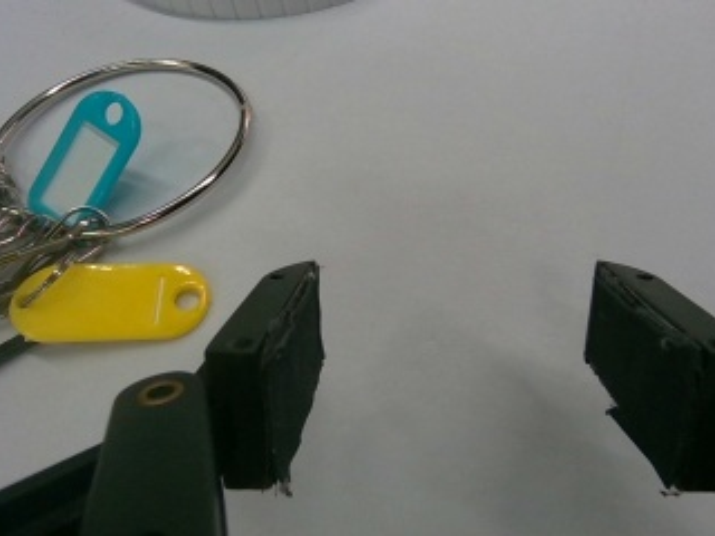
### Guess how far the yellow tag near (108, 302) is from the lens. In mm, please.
129

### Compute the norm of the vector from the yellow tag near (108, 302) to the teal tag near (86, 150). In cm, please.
5.1

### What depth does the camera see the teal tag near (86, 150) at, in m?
0.146

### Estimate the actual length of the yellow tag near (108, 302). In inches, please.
2.0

